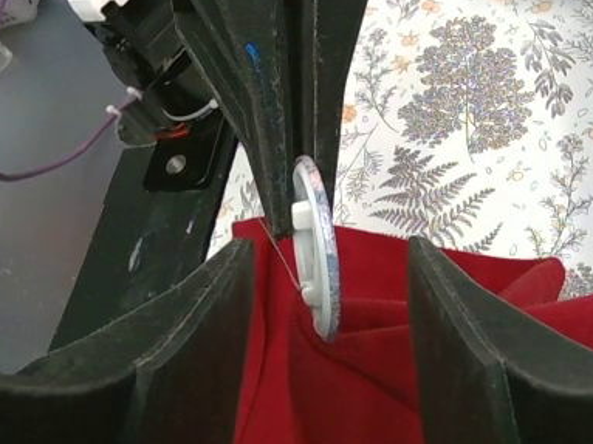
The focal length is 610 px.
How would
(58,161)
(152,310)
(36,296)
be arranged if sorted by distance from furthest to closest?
1. (58,161)
2. (36,296)
3. (152,310)

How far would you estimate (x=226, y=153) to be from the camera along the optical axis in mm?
553

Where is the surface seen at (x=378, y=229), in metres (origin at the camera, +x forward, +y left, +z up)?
(0.446, -0.060, -0.005)

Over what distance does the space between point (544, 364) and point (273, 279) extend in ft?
1.259

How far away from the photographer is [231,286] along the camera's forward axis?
0.115m

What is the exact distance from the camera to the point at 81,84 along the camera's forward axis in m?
0.708

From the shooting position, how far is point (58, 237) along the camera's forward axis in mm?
584

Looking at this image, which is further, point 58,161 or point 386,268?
point 58,161

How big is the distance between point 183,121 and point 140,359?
1.706ft

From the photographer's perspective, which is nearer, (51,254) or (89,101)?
(51,254)

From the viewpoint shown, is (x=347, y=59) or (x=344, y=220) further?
(x=344, y=220)

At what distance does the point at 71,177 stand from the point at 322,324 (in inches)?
21.40

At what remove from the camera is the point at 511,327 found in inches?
3.49

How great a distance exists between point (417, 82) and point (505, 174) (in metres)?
0.124

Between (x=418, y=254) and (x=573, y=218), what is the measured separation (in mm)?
305

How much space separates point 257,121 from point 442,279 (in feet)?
0.201

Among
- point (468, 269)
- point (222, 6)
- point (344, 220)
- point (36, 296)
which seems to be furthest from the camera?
point (36, 296)

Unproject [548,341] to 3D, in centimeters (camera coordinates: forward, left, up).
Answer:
(8.3, -3.5, -1.6)

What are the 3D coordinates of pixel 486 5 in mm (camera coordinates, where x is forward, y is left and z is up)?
(520, -170, 193)

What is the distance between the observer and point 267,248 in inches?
18.28

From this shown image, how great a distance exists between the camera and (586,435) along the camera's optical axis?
0.158 feet

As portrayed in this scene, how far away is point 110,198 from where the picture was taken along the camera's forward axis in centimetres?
58.2

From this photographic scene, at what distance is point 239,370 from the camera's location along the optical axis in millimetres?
125
